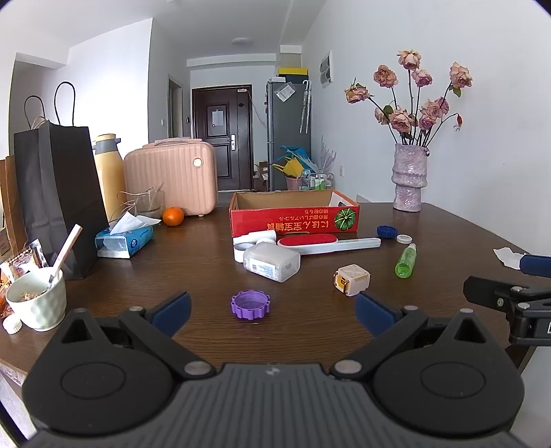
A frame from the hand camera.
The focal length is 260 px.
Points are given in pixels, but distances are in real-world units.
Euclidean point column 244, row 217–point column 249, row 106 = 182.1in.
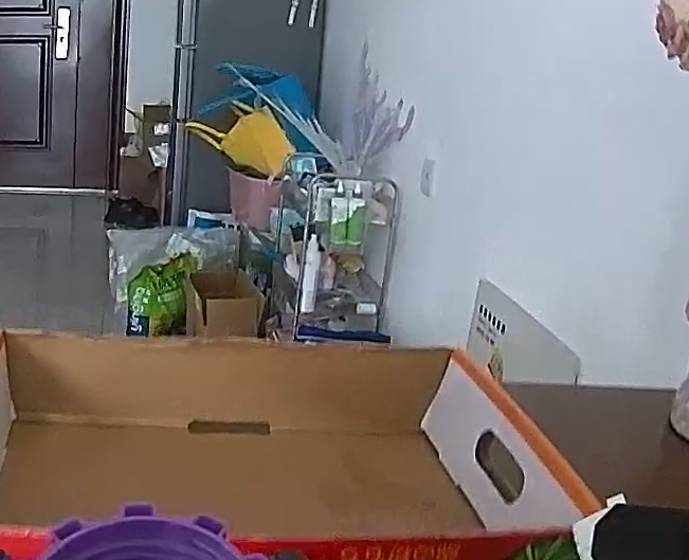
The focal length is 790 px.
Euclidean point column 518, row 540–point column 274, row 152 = 94.0in.
